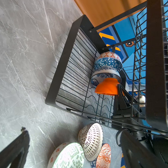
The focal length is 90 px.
Compute the distance along the gripper's forward axis from the finger tips to the floral bowl located at (104, 74). Roughly is fine. -> Around 266 millimeters.
Is the tool tip left of the floral bowl located at (104, 74)? -> Yes.
